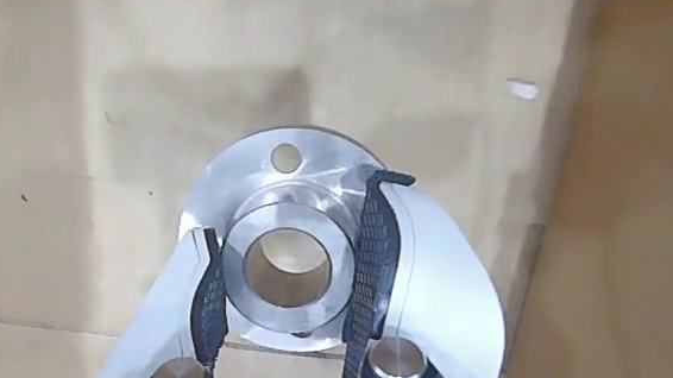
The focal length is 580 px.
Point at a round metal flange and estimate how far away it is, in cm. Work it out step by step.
Location: (283, 177)
Endpoints: (247, 341), (295, 127)
Size in pixels = √((295 − 247)² + (341 − 127)²) = 219 px
Physical size ≈ 4.9 cm
Distance from the camera = focal length × physical size ÷ size in pixels = 580 × 4.9 ÷ 219 = 13.0 cm
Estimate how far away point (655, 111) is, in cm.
13.9
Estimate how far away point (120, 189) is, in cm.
20.6
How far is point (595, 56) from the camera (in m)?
0.174
